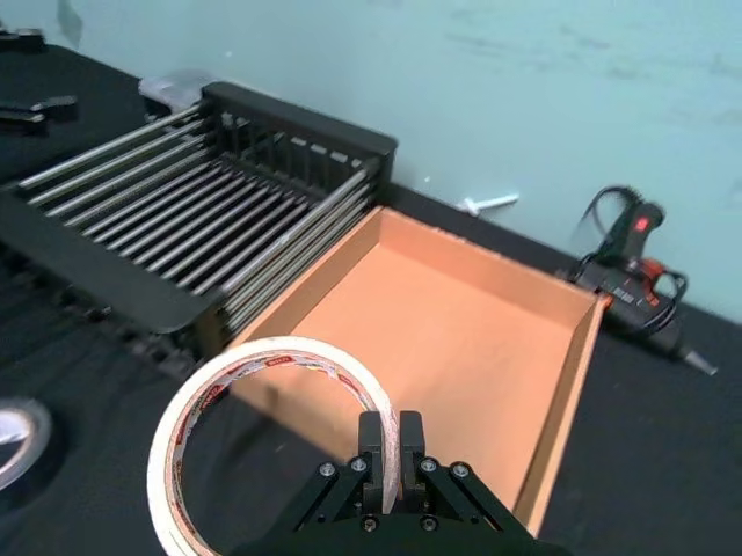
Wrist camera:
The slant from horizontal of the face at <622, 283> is 30 degrees.
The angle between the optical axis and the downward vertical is 47 degrees.
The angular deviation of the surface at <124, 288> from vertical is 88 degrees.
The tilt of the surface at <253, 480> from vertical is 90 degrees.
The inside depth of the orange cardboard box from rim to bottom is 3.7 cm.
